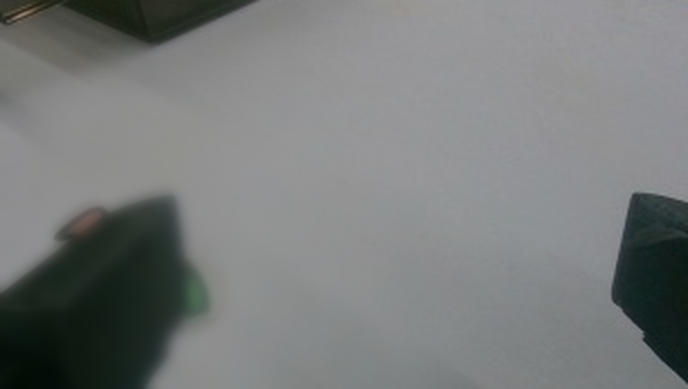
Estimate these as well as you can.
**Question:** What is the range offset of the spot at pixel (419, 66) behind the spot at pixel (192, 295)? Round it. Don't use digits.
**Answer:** Eleven centimetres

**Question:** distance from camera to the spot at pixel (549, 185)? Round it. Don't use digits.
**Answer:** Nineteen centimetres

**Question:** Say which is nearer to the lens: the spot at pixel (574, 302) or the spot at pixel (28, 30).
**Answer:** The spot at pixel (574, 302)

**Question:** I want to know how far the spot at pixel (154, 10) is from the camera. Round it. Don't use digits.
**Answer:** Twenty-five centimetres

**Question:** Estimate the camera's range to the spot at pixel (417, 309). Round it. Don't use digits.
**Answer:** Fifteen centimetres

